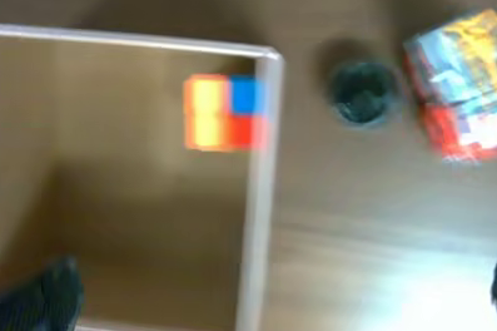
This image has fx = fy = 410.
Prompt: Would you say the multicoloured cube at <222, 97> is left or right of the gripper?
Response: left

Prompt: Fingertips to the container at <83, 183>: how far, in millimeters? Leave out the unit.
Response: 302

Prompt: With 500 millimeters more along my pointing direction, would I still be short of the multicoloured cube at <222, 97>? (Y/N)
Response: N

